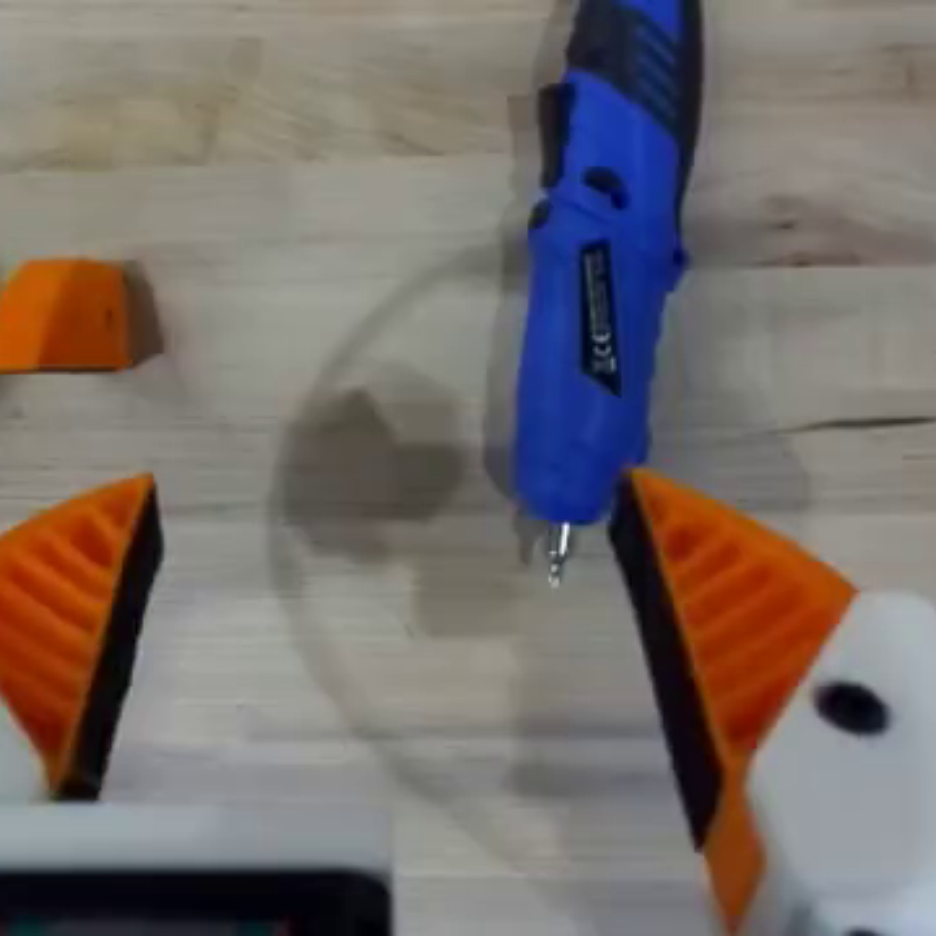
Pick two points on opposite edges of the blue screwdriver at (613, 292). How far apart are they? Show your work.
Physical span ≈ 4.6 cm
Endpoints: (531, 286), (666, 297)
Span in the image = √((666 - 531)² + (297 - 286)²) = 135 px
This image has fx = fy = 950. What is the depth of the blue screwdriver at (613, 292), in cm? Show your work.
Depth = focal length · physical span / span in the image = 950 · 4.6 / 135 = 32.4 cm
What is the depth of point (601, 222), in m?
0.316
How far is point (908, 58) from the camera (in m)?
0.343
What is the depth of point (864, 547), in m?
0.359
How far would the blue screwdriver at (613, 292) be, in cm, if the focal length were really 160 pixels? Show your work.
Depth = focal length · physical span / span in the image = 160 · 4.6 / 135 = 5.5 cm
